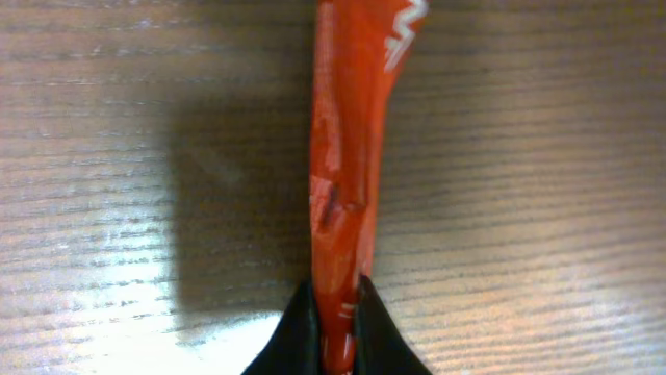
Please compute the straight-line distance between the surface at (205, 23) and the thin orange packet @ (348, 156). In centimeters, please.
4.7 centimeters
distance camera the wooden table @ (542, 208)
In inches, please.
4.2 inches
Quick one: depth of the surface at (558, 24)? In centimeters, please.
9.5 centimeters
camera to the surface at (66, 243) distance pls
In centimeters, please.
8.6 centimeters
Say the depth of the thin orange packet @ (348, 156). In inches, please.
3.3 inches
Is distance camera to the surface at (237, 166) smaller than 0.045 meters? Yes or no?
no
